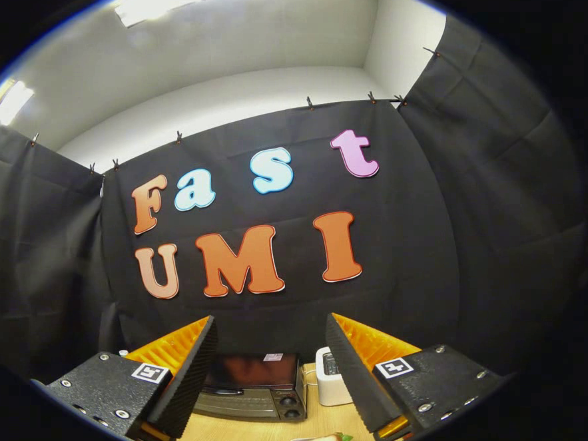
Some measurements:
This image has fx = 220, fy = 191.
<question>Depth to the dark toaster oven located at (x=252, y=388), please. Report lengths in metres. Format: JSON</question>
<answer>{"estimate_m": 0.305}</answer>
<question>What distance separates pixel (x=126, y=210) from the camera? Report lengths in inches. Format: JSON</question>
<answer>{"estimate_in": 37.2}</answer>
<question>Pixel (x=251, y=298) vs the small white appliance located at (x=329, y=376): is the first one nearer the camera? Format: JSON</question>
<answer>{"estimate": false}</answer>
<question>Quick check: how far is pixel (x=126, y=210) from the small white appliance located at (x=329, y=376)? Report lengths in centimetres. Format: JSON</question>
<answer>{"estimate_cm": 126.0}</answer>
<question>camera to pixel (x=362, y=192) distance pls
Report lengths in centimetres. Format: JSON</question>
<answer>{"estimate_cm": 84.0}</answer>
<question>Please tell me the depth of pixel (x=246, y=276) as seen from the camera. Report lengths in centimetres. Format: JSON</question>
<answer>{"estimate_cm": 78.2}</answer>
